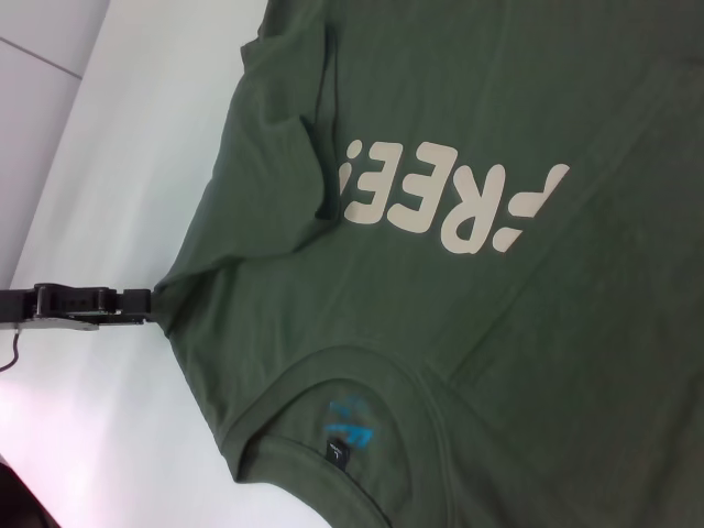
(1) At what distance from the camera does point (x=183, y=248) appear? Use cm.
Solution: ~52.6 centimetres
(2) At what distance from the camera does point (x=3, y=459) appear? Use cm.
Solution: ~72.5 centimetres
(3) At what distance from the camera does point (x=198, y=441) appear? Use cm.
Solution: ~48.3 centimetres
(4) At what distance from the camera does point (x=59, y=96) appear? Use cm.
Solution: ~87.0 centimetres
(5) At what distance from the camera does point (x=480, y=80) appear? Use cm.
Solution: ~38.0 centimetres
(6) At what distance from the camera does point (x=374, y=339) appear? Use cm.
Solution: ~38.5 centimetres
